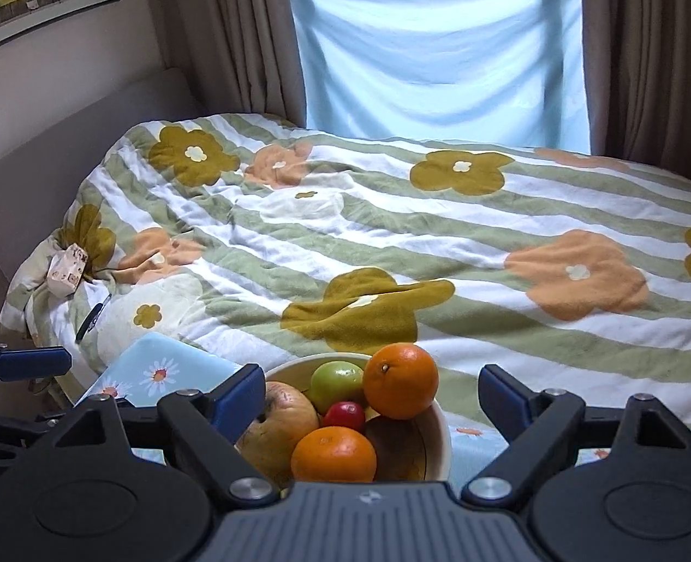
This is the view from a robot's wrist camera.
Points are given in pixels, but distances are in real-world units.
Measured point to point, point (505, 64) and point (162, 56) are 144.4 centimetres apart.
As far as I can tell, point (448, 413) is 53.4 centimetres from the camera.
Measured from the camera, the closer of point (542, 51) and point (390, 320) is point (390, 320).
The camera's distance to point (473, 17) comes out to 114.5 centimetres.
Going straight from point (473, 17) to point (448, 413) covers 129.1 centimetres.
